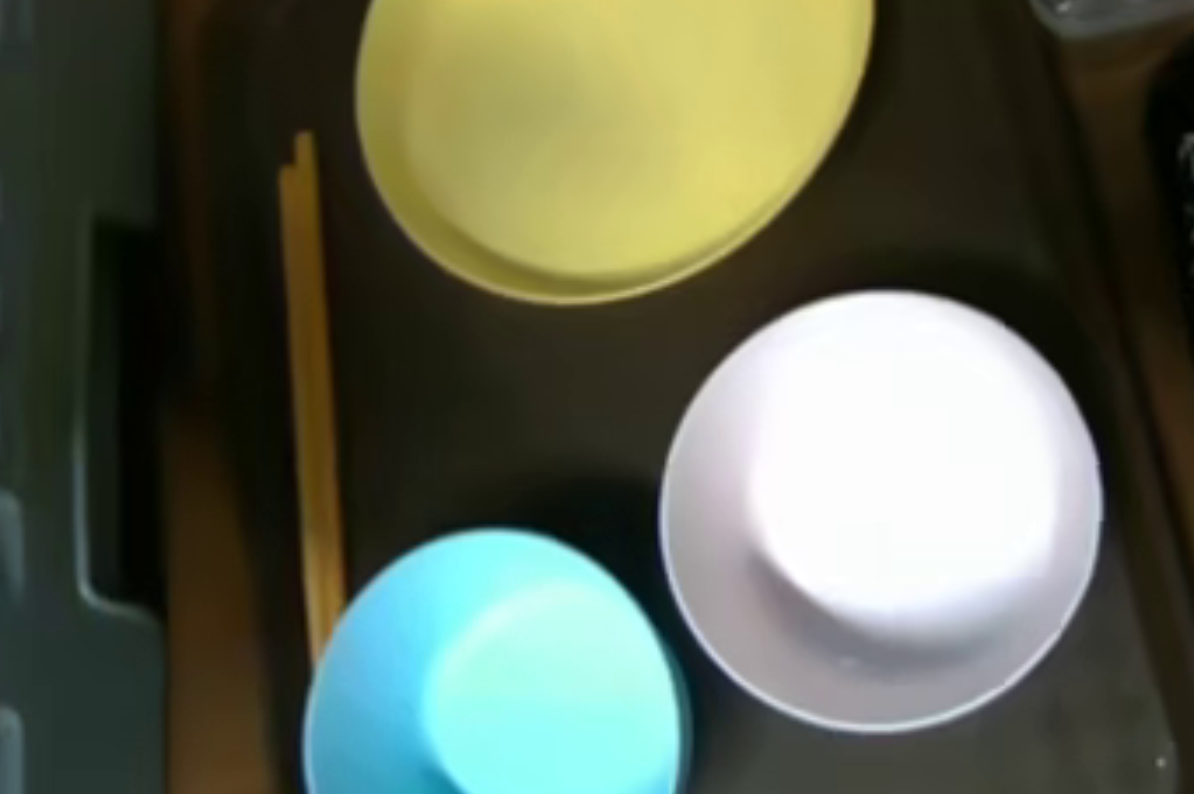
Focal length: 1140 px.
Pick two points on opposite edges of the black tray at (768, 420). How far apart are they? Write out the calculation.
Real size ~ 30.7 cm
Edge pixels: (245, 501), (1114, 367)
Apparent size = sqrt((1114 - 245)**2 + (501 - 367)**2) = 879 px
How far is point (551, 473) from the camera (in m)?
0.386
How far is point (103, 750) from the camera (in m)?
0.388
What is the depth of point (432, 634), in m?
0.368
